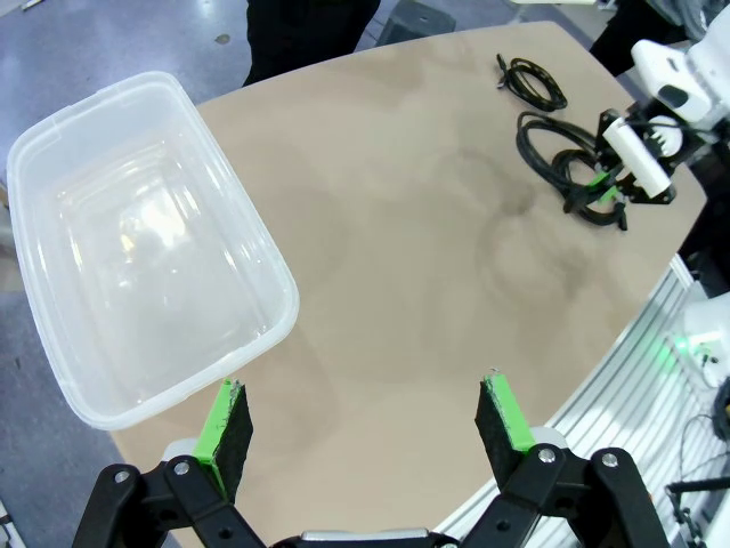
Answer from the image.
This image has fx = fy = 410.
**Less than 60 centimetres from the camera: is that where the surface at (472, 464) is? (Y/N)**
Y

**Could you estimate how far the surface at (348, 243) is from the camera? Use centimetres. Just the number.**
47.7

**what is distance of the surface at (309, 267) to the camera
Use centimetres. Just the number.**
45.5

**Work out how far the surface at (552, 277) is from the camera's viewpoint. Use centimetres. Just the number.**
52.8

